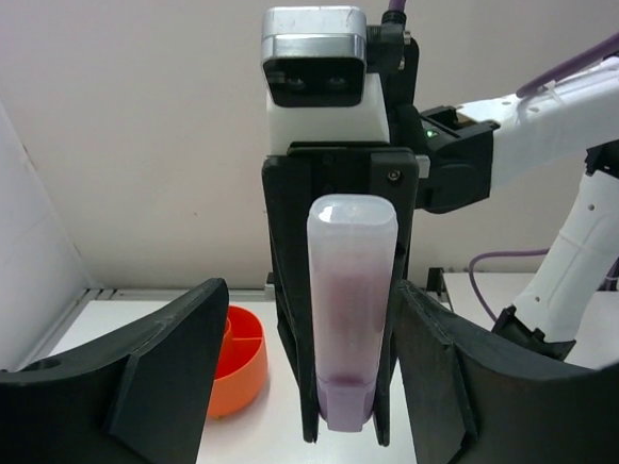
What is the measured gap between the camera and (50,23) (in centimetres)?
63.1

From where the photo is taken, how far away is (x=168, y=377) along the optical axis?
0.10 meters

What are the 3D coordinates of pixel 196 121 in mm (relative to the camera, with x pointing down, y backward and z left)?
(-183, -703, 188)

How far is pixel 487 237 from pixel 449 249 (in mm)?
75

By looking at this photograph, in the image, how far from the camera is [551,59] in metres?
0.61

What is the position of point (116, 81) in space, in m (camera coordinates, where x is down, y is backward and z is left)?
(-0.239, -0.672, 0.306)

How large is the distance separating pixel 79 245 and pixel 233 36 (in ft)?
1.73

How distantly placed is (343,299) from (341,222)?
1.08 inches

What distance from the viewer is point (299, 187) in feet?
0.61

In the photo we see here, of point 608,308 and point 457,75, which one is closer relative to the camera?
point 457,75

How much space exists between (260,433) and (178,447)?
50.5cm

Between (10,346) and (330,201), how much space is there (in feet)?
2.61

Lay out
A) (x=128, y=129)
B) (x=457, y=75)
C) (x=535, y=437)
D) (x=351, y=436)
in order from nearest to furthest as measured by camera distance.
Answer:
(x=535, y=437) → (x=351, y=436) → (x=457, y=75) → (x=128, y=129)

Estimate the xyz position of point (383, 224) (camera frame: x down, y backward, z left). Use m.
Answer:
(-0.002, -0.110, -0.020)

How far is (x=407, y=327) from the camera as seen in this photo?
122mm

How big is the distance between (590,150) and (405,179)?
0.33m

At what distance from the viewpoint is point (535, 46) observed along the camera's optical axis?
0.60 m

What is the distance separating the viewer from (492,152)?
0.938 ft

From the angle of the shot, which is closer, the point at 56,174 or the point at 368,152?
the point at 368,152

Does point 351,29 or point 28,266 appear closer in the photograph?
point 351,29

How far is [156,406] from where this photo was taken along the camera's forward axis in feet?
0.30

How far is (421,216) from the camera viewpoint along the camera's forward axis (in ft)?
2.53

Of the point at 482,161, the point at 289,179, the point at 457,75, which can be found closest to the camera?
the point at 289,179
